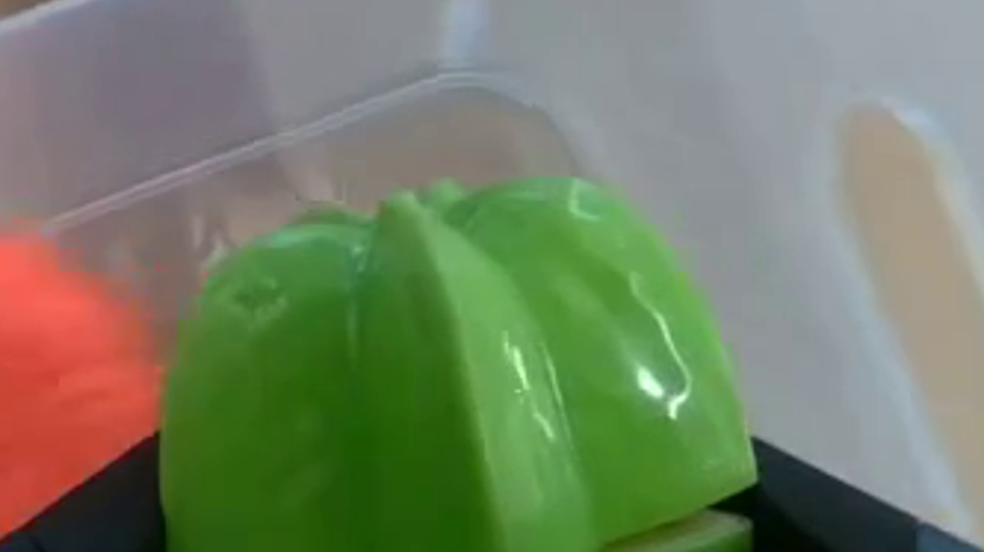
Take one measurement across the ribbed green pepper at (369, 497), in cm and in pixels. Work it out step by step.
Actual span ≈ 4.6 cm
Opposite edges: (163, 497), (722, 497)
Apparent span = 722 − 163 = 559 px
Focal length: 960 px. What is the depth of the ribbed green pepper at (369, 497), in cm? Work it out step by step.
Depth = focal length × actual span / apparent span = 960 × 4.6 / 559 = 7.9 cm
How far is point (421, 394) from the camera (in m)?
0.07
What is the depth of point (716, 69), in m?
0.15
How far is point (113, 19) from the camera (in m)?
0.16
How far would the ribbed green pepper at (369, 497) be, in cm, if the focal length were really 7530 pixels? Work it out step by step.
Depth = focal length × actual span / apparent span = 7530 × 4.6 / 559 = 62.0 cm
